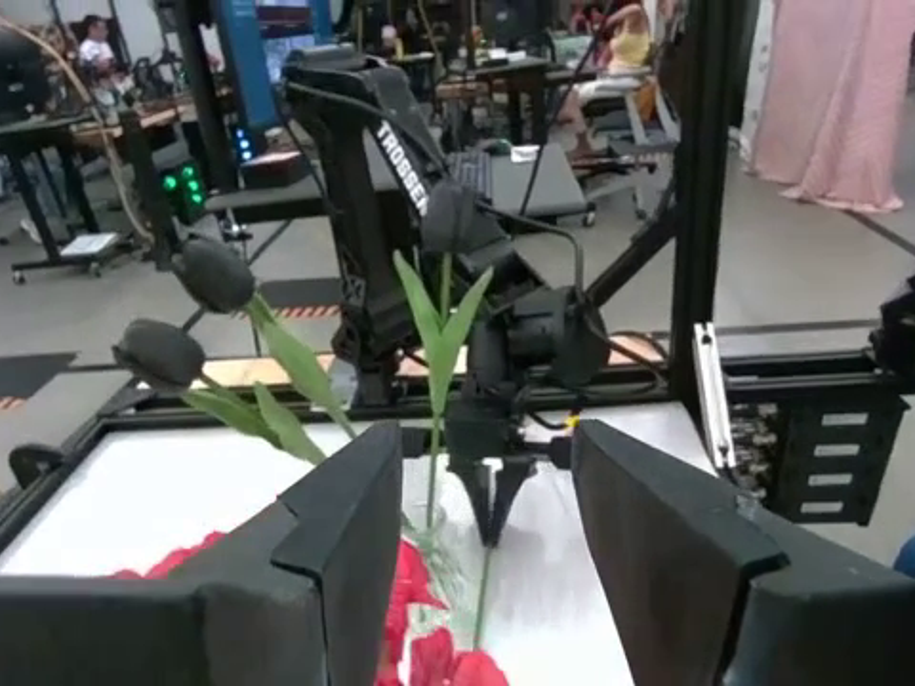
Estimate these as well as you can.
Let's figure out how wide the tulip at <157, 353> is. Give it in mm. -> ~43 mm
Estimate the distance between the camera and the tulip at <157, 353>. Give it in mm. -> ~323 mm
